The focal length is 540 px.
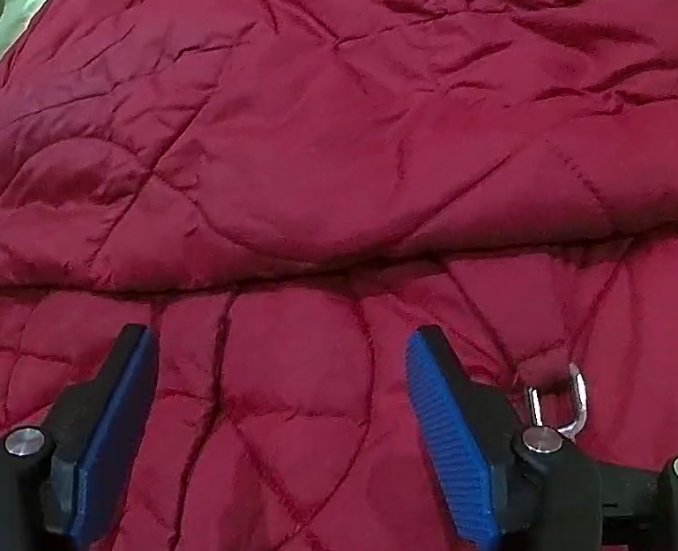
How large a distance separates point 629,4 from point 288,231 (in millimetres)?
150

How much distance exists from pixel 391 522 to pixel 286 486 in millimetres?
38

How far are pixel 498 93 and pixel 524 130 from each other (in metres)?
0.02

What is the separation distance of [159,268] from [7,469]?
0.482 feet

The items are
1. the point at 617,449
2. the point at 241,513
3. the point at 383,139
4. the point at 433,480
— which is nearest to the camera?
the point at 617,449

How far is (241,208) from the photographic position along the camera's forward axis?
194 mm

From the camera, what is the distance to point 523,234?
15.9 centimetres

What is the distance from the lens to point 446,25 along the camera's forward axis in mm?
198

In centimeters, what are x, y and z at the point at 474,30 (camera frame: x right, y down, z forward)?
(5.5, -9.3, 19.3)

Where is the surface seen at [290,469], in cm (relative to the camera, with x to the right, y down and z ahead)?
(-1.4, 6.3, 16.8)

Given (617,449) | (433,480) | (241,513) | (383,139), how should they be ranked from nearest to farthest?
(617,449) → (433,480) → (241,513) → (383,139)

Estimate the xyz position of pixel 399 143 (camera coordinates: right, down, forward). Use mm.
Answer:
(23, -47, 193)

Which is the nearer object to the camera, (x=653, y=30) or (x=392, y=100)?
(x=653, y=30)

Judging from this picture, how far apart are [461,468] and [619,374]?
72 millimetres

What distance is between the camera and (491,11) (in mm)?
191

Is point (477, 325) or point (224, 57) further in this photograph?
point (224, 57)

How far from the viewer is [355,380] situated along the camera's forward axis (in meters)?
0.17

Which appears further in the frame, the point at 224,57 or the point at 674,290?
the point at 224,57

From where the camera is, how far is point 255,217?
191 mm

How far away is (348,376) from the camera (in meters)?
0.17

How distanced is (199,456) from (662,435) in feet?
0.49

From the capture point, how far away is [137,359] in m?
0.11

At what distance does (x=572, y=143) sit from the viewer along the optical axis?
0.16 meters
